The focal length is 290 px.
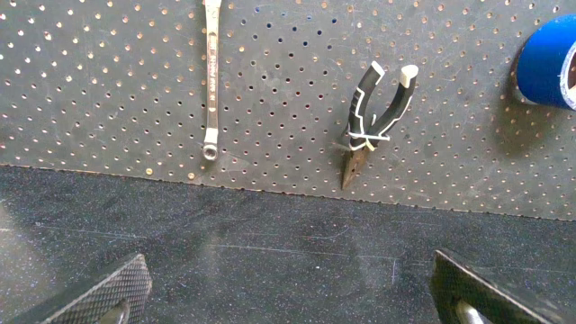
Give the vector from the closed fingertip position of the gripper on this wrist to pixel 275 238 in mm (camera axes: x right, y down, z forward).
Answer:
(-7, 45, 214)

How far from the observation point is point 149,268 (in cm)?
26.1

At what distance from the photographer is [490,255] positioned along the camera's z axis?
32.7 centimetres

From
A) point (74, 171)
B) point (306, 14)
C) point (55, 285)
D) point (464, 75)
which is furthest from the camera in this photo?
point (74, 171)

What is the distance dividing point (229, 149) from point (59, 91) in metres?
0.195

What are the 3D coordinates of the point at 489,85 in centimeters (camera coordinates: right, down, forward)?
(22.9, -8.6, 31.9)

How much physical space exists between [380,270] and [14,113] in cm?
43.5

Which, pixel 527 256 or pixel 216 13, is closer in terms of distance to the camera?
pixel 216 13

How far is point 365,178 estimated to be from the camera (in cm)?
37.2

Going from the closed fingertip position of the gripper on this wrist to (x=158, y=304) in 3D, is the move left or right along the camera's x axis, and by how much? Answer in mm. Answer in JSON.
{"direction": "left", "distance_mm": 99}

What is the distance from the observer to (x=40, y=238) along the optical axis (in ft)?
0.899

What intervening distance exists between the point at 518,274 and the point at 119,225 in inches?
16.70

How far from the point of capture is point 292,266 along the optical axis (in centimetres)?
28.1

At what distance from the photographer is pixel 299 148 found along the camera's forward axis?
13.89 inches

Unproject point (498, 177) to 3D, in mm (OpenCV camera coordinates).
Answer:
(279, 19, 373)

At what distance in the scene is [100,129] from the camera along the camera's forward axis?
1.110ft

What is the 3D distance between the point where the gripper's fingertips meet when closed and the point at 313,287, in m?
0.187

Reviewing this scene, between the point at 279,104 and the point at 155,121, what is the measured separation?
145 millimetres

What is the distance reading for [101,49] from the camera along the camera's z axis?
0.301 m

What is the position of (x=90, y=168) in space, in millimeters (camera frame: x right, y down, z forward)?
(-239, 7, 361)

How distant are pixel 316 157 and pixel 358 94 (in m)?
0.102

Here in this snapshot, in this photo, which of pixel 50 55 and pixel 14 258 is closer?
pixel 14 258

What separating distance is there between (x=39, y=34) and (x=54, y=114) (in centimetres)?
8.5

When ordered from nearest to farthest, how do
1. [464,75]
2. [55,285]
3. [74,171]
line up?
[55,285], [464,75], [74,171]

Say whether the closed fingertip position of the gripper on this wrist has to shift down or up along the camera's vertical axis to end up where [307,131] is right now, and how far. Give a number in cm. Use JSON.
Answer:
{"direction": "up", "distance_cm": 7.2}

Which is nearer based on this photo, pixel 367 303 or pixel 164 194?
pixel 367 303

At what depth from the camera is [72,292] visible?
0.072 m
